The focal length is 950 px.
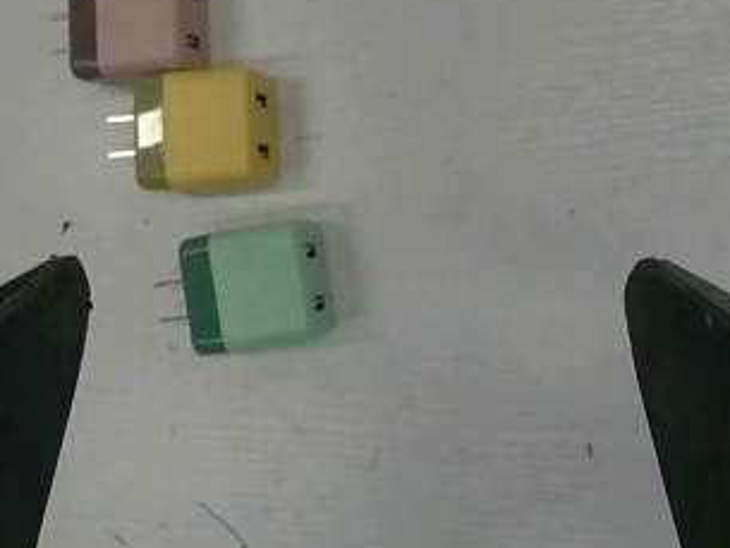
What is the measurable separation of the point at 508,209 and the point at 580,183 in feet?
0.082

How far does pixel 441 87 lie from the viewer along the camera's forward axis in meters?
0.319

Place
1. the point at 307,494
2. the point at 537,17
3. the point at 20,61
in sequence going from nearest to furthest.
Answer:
the point at 537,17 → the point at 307,494 → the point at 20,61

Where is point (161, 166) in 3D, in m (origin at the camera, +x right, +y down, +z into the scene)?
(-0.070, -0.037, 0.323)

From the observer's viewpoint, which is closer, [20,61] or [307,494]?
[307,494]

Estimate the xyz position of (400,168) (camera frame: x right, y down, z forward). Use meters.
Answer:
(0.012, -0.037, 0.325)

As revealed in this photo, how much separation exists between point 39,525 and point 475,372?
0.671 feet

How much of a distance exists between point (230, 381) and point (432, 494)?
8.2 cm

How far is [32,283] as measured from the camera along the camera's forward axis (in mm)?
132

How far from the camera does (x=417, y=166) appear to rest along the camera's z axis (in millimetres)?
323

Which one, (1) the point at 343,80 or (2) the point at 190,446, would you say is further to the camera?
(2) the point at 190,446

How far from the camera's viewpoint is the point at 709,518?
119mm

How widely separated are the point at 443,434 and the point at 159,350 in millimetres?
111

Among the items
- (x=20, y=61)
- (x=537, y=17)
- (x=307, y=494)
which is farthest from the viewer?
(x=20, y=61)

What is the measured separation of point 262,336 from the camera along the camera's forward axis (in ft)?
1.040

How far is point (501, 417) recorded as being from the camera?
1.051 ft

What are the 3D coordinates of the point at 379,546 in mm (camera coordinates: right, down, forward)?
(5, 93, 336)

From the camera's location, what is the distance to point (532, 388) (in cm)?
31.6

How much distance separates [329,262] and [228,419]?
70 mm

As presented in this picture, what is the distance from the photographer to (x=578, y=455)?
314mm

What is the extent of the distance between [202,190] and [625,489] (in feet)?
0.587

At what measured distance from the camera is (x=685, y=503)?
12.7 centimetres

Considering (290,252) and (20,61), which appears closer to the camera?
(290,252)
